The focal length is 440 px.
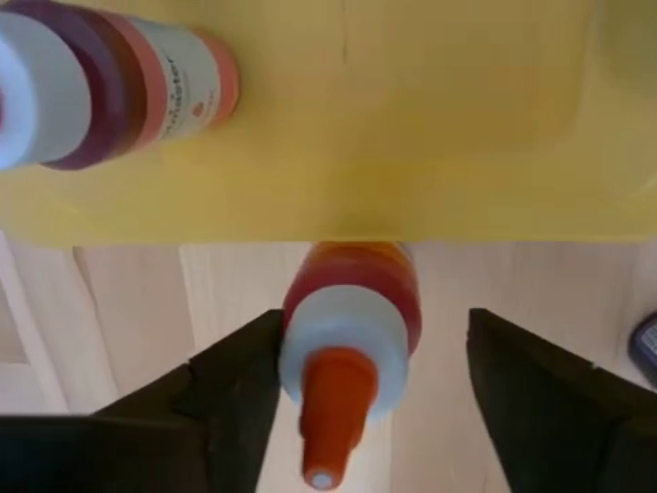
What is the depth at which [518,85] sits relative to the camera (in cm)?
15.4

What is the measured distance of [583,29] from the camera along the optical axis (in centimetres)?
14.6

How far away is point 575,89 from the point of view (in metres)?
0.15

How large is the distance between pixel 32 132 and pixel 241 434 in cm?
6.2

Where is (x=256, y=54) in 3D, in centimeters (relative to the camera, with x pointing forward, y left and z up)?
(16.2, 2.6, 7.0)

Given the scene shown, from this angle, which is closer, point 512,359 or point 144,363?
point 512,359

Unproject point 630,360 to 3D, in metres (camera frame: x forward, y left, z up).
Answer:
(0.185, -0.130, -0.049)

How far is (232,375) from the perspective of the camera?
2.71 inches

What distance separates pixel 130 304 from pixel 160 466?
0.18 metres

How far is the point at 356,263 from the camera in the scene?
105 millimetres

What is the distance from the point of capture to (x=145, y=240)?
0.20m

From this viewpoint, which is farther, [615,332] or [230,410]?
[615,332]

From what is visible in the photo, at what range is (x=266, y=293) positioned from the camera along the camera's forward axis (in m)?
0.20

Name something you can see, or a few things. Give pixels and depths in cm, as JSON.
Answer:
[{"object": "yellow tray", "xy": [445, 152], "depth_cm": 16.5}, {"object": "pink-topped bottle", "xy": [36, 82], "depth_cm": 7.6}]

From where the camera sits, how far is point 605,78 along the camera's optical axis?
0.15 metres

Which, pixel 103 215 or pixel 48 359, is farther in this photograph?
pixel 48 359

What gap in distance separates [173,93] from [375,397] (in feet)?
0.29

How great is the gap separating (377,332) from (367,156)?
96mm
